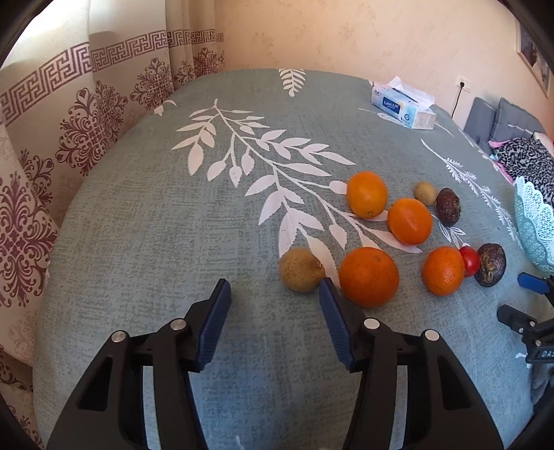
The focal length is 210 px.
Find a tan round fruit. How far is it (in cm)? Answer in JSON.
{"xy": [301, 271], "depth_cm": 12.0}
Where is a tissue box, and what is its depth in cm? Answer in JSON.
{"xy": [397, 104], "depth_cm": 31.2}
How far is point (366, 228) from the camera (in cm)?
16.7
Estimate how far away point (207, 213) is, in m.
0.168
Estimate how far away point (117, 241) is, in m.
0.135
